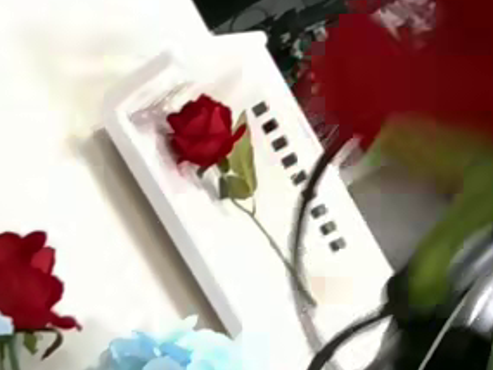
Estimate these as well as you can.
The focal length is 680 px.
1. To tow the red flower near <16, 277> closer to the centre of the photo, which side of it should the rope be tied to, left or right?
right
2. Suppose a depth-based mist overlay is applied to the picture. Which of the red flower near <16, 277> or the red rose near <203, 130> would be hidden more by the mist?
the red rose
3. Which arrow key, right or left, moves a cursor on this image from the red rose near <203, 130> toward the red flower near <16, 277>?
left
4. If the camera fired its flash, would the red rose near <203, 130> catch less of that light than the red flower near <16, 277>?
yes
5. Sorting by position in the frame with the lowest in the image listed first, which of the red rose near <203, 130> or the red flower near <16, 277> comes first?
the red flower
